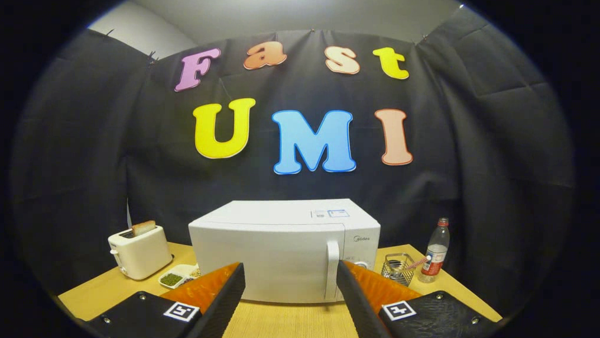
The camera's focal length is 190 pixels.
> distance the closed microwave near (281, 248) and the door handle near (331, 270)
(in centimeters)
10.7 cm
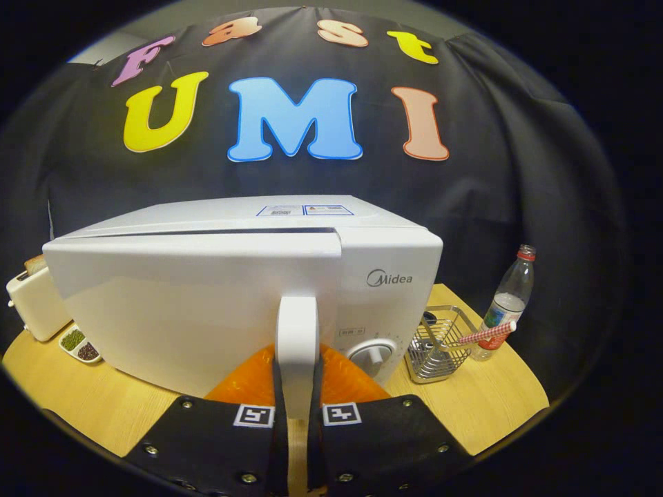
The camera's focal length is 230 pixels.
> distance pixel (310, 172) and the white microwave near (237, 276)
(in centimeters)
47.8 cm
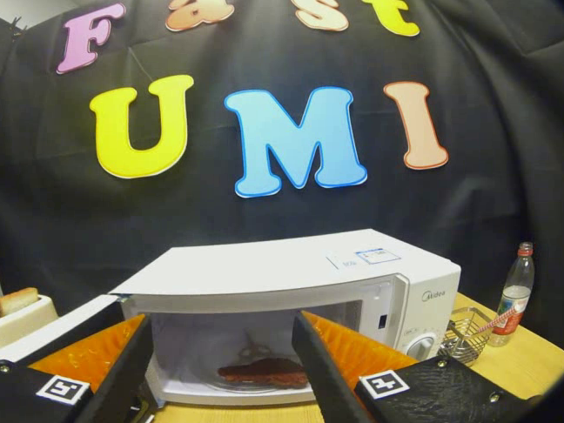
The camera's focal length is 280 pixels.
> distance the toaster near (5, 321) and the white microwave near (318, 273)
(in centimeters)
48.3 cm
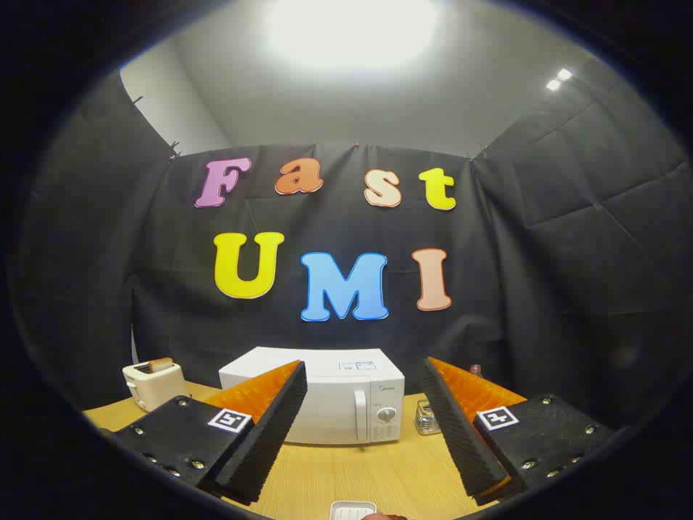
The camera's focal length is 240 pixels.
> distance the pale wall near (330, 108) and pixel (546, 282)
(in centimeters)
232.1 cm
